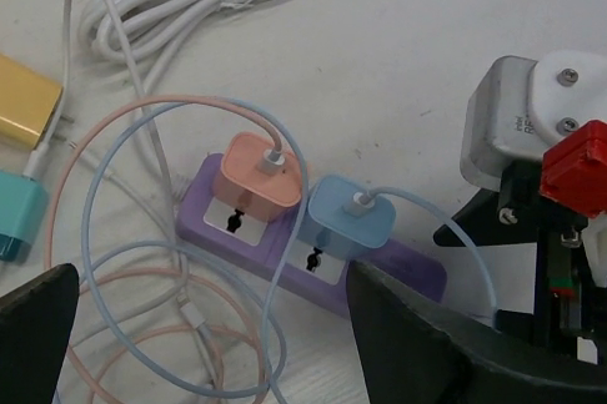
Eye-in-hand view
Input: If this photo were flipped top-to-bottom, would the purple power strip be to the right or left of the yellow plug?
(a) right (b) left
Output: (a)
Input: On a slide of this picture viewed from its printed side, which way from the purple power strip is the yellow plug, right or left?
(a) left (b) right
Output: (a)
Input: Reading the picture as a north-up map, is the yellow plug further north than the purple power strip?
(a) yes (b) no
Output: (a)
